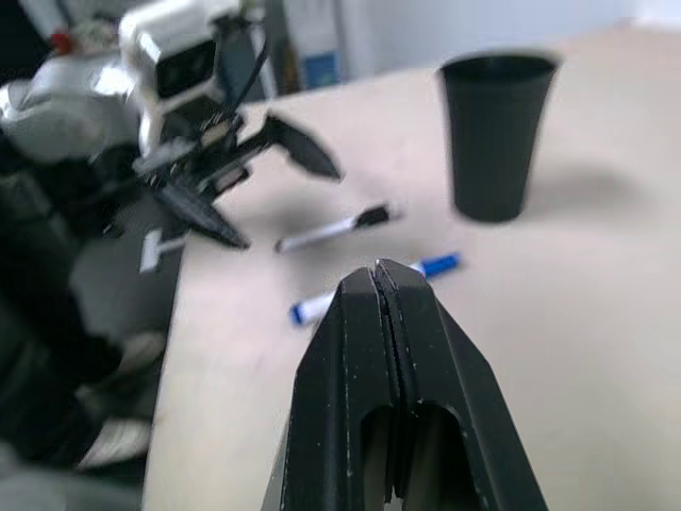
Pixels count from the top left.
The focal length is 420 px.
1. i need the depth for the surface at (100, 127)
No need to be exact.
Around 32cm.
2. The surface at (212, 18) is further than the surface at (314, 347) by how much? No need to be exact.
Roughly 17cm farther from the camera.
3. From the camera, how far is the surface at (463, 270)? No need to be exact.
It's roughly 30cm from the lens.
